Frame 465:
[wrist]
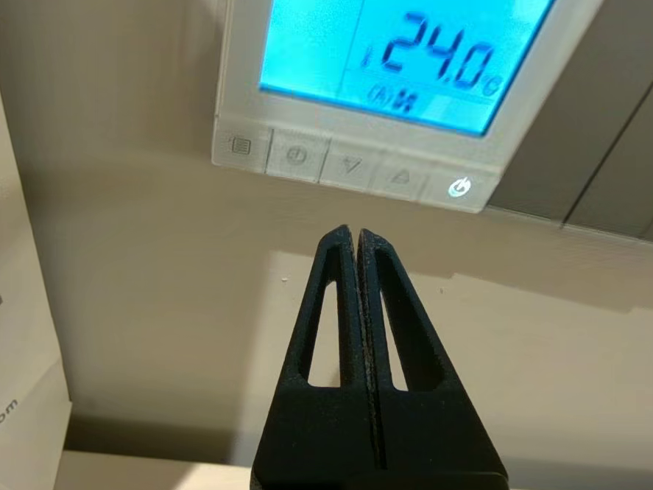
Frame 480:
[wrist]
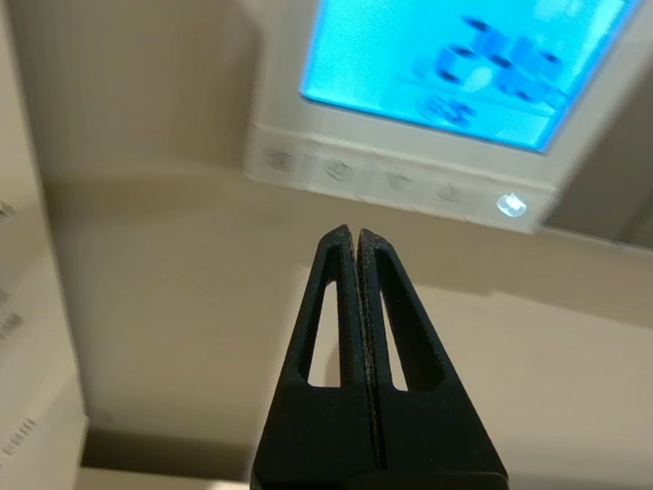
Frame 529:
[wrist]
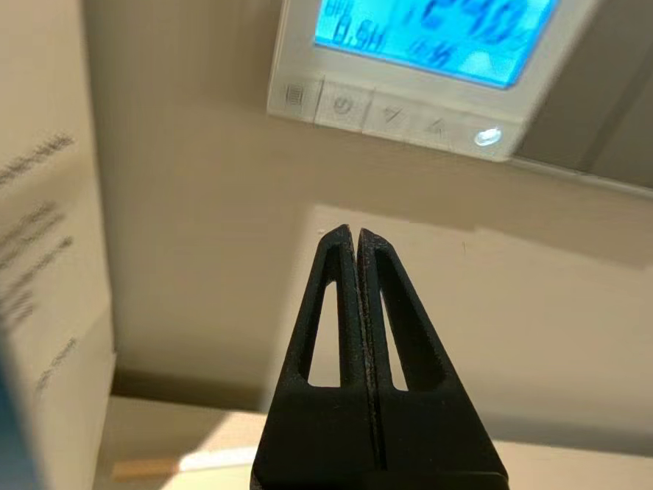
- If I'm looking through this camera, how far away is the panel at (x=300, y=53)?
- ~147 mm.
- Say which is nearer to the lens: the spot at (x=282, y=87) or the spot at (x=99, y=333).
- The spot at (x=282, y=87).
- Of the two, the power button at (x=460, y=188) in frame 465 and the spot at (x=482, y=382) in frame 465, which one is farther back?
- The spot at (x=482, y=382) in frame 465.
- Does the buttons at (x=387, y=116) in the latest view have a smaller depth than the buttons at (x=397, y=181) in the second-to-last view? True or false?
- False.
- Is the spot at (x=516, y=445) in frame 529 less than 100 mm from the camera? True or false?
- False.
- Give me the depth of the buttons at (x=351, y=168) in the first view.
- ~145 mm.
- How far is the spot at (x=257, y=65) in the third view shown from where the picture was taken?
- ~166 mm.
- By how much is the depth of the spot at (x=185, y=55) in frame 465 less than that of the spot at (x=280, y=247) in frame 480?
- 34 mm.
